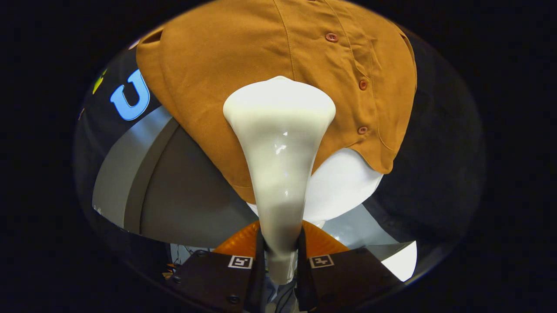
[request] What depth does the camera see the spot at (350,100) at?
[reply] 0.147 m
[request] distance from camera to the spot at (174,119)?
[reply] 0.121 m
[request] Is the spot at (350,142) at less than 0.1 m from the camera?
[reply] No
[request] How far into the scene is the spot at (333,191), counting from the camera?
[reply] 0.286 m
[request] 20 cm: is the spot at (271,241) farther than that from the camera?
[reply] No
